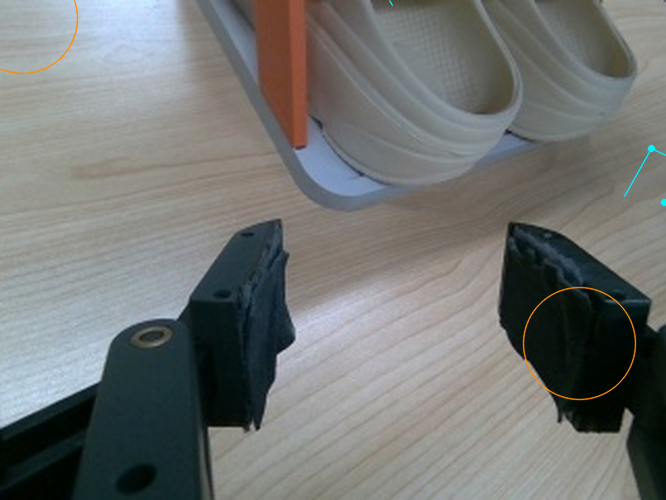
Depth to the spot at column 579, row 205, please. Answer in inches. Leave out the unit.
11.1
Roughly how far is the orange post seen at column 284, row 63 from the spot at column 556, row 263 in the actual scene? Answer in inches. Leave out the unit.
5.8
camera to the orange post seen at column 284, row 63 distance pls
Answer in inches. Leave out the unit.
7.5
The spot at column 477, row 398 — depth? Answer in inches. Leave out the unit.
7.7
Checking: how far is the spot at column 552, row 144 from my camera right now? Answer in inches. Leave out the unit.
11.8
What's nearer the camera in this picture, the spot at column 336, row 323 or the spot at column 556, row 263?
spot at column 556, row 263
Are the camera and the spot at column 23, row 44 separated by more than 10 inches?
no
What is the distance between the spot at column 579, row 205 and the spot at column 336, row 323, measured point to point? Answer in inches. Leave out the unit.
7.6
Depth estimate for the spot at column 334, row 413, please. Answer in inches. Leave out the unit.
6.8
